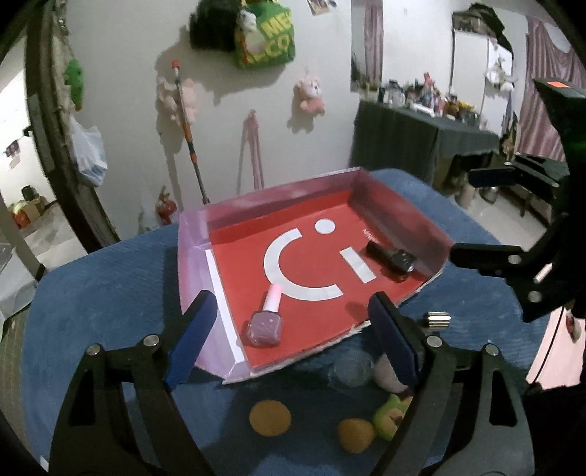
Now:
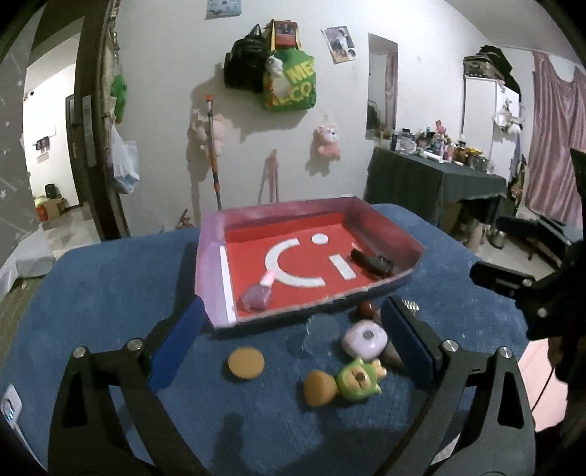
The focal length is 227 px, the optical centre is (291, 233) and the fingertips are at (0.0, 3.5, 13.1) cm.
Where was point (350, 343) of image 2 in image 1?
[383, 379]
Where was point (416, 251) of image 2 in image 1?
[437, 238]
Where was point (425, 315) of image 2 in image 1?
[455, 322]
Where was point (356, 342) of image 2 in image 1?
[390, 377]
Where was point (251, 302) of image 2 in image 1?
[260, 338]
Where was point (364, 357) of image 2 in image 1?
[398, 393]
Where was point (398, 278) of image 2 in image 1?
[428, 283]
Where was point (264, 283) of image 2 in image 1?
[270, 306]
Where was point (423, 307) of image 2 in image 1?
[450, 310]
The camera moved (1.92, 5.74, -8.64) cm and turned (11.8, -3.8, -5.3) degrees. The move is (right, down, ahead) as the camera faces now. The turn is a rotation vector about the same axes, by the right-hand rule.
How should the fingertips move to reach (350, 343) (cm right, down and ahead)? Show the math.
Match in image 1: (383, 379)
Lens distortion: too large to triangulate
Depth by eye: about 21.7 cm
Right of the camera: about 6.4 cm
Down from the camera: about 11.8 cm
From the fingertips = (right, down, depth) - fingertips = (6.4, 11.8, 21.7) - (0.0, 3.5, 13.1) = (6.4, 8.3, 8.6) cm
Between the fingers? no
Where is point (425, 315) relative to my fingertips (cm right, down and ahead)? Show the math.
Match in image 1: (455, 322)
Lens distortion: too large to triangulate
Depth by eye: about 26.4 cm
Right of the camera: about 19.0 cm
Down from the camera: about 11.6 cm
From the fingertips = (right, down, depth) - fingertips = (19.0, 11.6, 26.4) - (0.0, 3.5, 13.1) = (19.0, 8.1, 13.3) cm
Between the fingers? no
